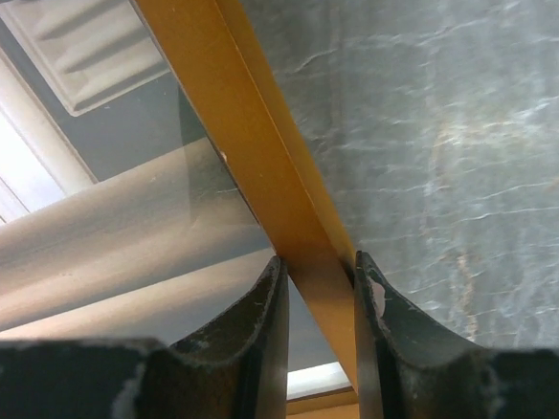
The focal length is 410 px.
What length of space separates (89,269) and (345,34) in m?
0.146

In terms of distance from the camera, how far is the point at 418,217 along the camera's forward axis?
0.478ft

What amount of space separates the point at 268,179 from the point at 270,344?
0.194 ft

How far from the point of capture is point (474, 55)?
0.381 feet

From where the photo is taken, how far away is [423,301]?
0.164m

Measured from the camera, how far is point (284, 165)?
129mm

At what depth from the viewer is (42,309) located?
20.8cm

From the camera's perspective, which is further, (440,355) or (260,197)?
(260,197)

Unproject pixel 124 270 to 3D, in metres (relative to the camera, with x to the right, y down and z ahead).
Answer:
(-0.066, 0.026, 0.188)

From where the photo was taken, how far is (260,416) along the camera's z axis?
7.3 centimetres

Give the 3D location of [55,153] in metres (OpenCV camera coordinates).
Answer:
(-0.083, -0.021, 0.165)

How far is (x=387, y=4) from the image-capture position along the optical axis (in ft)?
0.377

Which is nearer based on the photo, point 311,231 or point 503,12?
point 503,12

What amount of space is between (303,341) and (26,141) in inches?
5.34

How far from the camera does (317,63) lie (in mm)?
127

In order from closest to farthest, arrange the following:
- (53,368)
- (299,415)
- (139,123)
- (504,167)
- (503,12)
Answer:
(53,368) < (503,12) < (504,167) < (139,123) < (299,415)

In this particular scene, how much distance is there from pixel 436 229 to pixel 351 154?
43 mm

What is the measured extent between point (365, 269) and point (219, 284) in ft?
0.270

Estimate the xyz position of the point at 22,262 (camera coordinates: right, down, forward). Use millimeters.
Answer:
(-112, 23, 195)

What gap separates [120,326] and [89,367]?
185 mm

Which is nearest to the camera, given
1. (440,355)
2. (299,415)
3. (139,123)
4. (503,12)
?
(440,355)

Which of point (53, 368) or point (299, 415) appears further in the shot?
point (299, 415)

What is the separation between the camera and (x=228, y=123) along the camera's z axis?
0.411 ft
